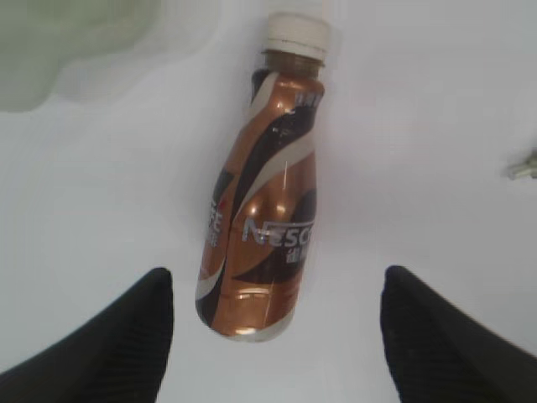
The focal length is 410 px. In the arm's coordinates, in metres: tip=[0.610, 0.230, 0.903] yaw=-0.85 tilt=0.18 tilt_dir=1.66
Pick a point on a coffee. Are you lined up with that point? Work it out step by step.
Coffee: at (262, 180)
Where the gripper would land: (300, 207)
Gap right in the picture ≈ -0.019 m
Gap up in the picture ≈ 0.014 m
Picture right, in the arm's axes = (cos(yaw), sin(yaw)) = (cos(-0.85), sin(-0.85)) = (0.660, -0.751)
Picture up, in the arm's axes = (-sin(yaw), cos(yaw)) = (0.751, 0.660)
Move = gap right * picture right + gap up * picture up = -0.019 * (0.660, -0.751) + 0.014 * (0.751, 0.660) = (-0.002, 0.024) m
New position = tip + move = (0.610, 0.230) + (-0.002, 0.024) = (0.608, 0.254) m
Length of the move = sqrt((-0.002)^2 + 0.024^2) = 0.024 m
Lined up (within 0.02 m)? 0.024 >= 0.02, so no
